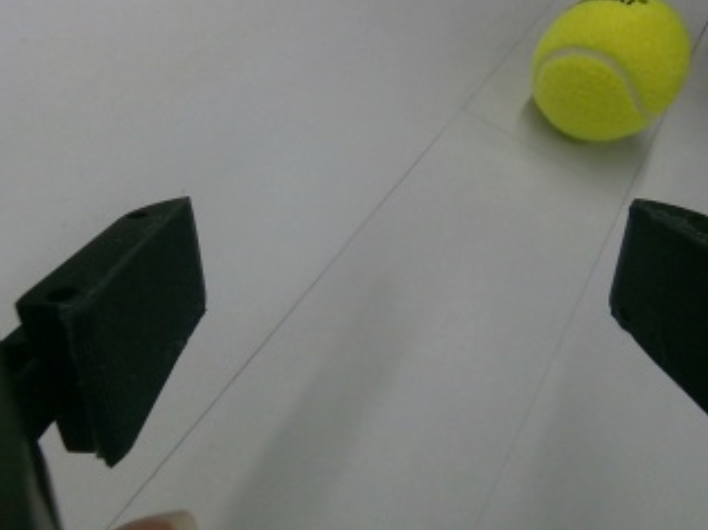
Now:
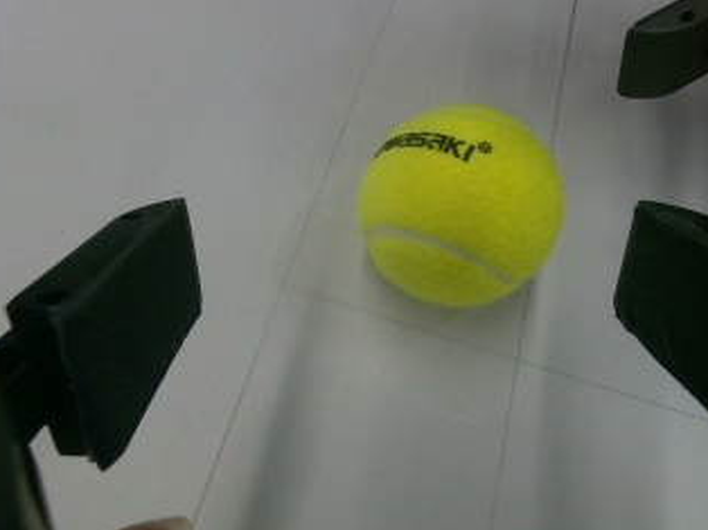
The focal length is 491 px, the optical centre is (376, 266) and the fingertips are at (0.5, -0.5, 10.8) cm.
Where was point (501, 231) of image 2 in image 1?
[644, 51]
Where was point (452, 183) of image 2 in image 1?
[617, 15]
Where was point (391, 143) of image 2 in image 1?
[583, 0]
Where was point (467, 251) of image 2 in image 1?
[617, 61]
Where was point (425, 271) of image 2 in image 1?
[581, 78]
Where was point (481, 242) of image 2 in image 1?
[628, 56]
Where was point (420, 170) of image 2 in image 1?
[597, 8]
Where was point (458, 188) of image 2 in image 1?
[621, 18]
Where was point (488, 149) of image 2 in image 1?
[644, 2]
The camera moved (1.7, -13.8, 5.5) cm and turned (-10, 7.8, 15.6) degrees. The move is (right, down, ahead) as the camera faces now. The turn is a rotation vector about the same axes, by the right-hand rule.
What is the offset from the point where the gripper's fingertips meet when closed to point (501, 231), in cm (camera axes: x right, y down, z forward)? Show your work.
Same point in image 1: (644, 51)
Lens distortion: small
Without the rotation = (644, 51) rotated by (10, -7.8, -15.6) degrees = (506, -105)
Shift in y = -105 − 231 = -336 px
Pixels from centre = -105 − 266 = -371 px
Depth = (focal length × move down − pixels from centre × move ahead) / shift = (491 × (-13.8) − (-371) × 5.5) / (-336) = (-6775.8 − (-2040.5)) / (-336) = -4735.3 / (-336) = 14.1 cm
Right of the camera = (x − centre x) × depth / focal length = (501 − 376) × 14.1 / 491 = 3.6 cm
Down from the camera = (y − centre y) × depth / focal length = (231 − 266) × 14.1 / 491 = -1.0 cm
Offset = (right, down, depth) − fingertips = (3.6, -1.0, 14.1) − (0.5, -0.5, 10.8) = (3.1, -0.5, 3.3) cm
Between the fingers? no
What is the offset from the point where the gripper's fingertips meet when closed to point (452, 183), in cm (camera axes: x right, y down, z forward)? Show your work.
Same point in image 1: (617, 15)
Lens distortion: small
Without the rotation = (617, 15) rotated by (10, -7.8, -15.6) degrees = (471, -141)
Shift in y = -141 − 183 = -324 px
Pixels from centre = -141 − 266 = -407 px
Depth = (focal length × move down − pixels from centre × move ahead) / shift = (491 × (-13.8) − (-407) × 5.5) / (-324) = (-6775.8 − (-2238.5)) / (-324) = -4537.3 / (-324) = 14.0 cm
Right of the camera = (x − centre x) × depth / focal length = (452 − 376) × 14.0 / 491 = 2.2 cm
Down from the camera = (y − centre y) × depth / focal length = (183 − 266) × 14.0 / 491 = -2.4 cm
Offset = (right, down, depth) − fingertips = (2.2, -2.4, 14.0) − (0.5, -0.5, 10.8) = (1.7, -1.9, 3.2) cm
Between the fingers? no
